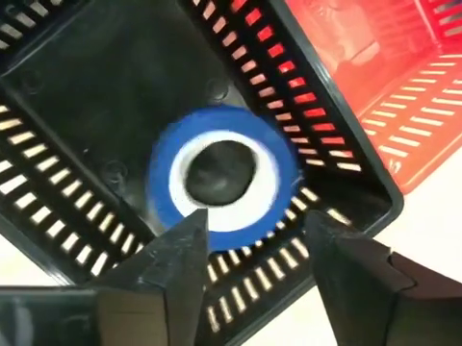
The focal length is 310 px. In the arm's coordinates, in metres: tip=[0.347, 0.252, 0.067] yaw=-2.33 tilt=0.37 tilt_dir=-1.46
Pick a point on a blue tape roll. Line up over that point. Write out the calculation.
Blue tape roll: at (220, 178)
Going straight down, the gripper lands at: (236, 213)
Error right in the picture ~ -0.005 m
Error up in the picture ~ 0.016 m
Picture right, in the arm's axes = (cos(yaw), sin(yaw)) = (cos(-2.33), sin(-2.33)) = (-0.688, -0.725)
Picture up, in the arm's axes = (-sin(yaw), cos(yaw)) = (0.725, -0.688)
Move = error right * picture right + error up * picture up = -0.005 * (-0.688, -0.725) + 0.016 * (0.725, -0.688) = (0.015, -0.007) m
Goal = tip + move = (0.347, 0.252) + (0.015, -0.007) = (0.362, 0.245) m
Length of the move = sqrt(0.015**2 + (-0.007)**2) = 0.017 m
Already lined up (within 0.02 m)? 0.017 < 0.02, so yes
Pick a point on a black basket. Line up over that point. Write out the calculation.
Black basket: at (66, 115)
Going straight down, the gripper lands at: (236, 213)
Error right in the picture ~ -0.073 m
Error up in the picture ~ 0.045 m
Picture right, in the arm's axes = (cos(yaw), sin(yaw)) = (cos(-2.33), sin(-2.33)) = (-0.688, -0.725)
Picture up, in the arm's axes = (-sin(yaw), cos(yaw)) = (0.725, -0.688)
Move = error right * picture right + error up * picture up = -0.073 * (-0.688, -0.725) + 0.045 * (0.725, -0.688) = (0.083, 0.022) m
Goal = tip + move = (0.347, 0.252) + (0.083, 0.022) = (0.430, 0.274) m
Length of the move = sqrt(0.083**2 + 0.022**2) = 0.086 m
Already lined up (within 0.02 m)? 0.086 >= 0.02, so no
